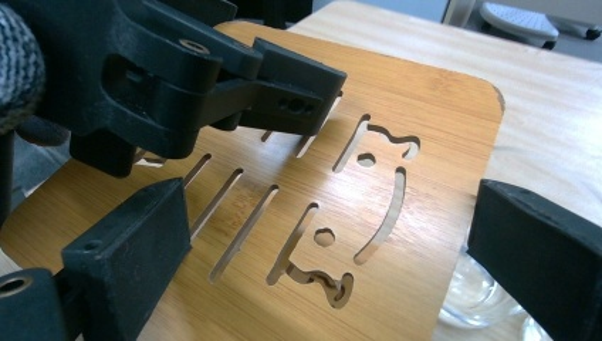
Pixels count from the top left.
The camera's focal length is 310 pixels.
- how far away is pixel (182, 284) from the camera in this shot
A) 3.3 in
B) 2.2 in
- A
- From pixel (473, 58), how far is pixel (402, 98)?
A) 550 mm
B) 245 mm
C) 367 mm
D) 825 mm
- C
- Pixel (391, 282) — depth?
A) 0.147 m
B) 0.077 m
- B
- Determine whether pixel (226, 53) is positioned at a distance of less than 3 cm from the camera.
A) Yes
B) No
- B
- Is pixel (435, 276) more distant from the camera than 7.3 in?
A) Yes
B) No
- B
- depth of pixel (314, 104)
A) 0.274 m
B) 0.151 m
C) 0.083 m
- C
